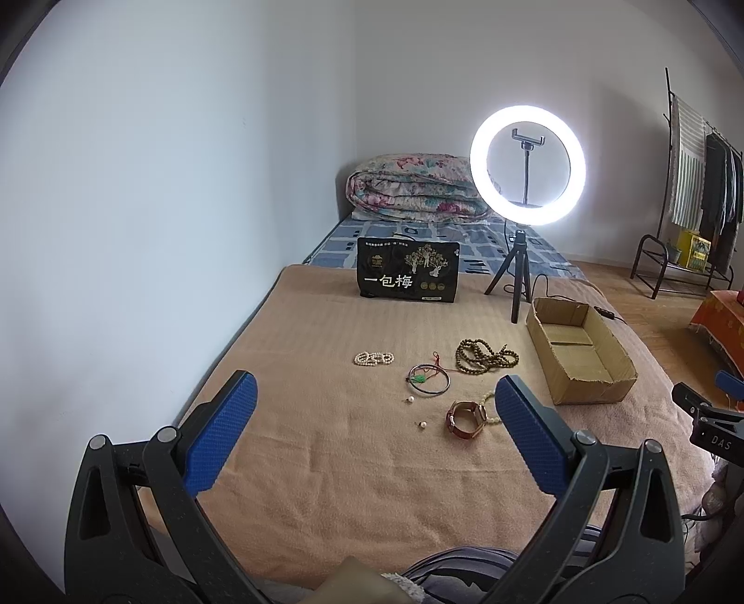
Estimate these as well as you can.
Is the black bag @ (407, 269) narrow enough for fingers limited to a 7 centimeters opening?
No.
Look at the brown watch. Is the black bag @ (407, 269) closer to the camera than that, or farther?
Farther.
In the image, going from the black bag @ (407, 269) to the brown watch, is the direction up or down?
Down.
